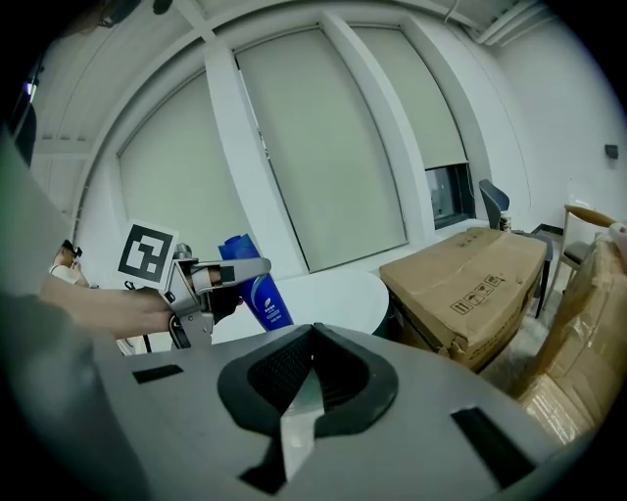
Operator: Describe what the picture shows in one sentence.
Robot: A fisheye view from a gripper shows a white room with tall covered windows, a round white table, cardboard boxes, and another gripper with a square black-and-white marker near a blue container.
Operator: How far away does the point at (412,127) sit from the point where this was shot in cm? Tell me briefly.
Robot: 78.7 cm.
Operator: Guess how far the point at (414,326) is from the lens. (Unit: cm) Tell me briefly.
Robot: Close to 38.1 cm.
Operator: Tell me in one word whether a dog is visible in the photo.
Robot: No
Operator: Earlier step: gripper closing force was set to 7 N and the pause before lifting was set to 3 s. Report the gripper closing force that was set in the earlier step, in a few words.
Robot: 7 N
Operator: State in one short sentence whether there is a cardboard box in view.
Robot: Yes, there is a cardboard box in view.
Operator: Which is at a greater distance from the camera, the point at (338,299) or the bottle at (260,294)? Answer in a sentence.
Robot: The point at (338,299) is deeper.
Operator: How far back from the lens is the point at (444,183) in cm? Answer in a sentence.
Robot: The camera is 103.0 cm from the point at (444,183).
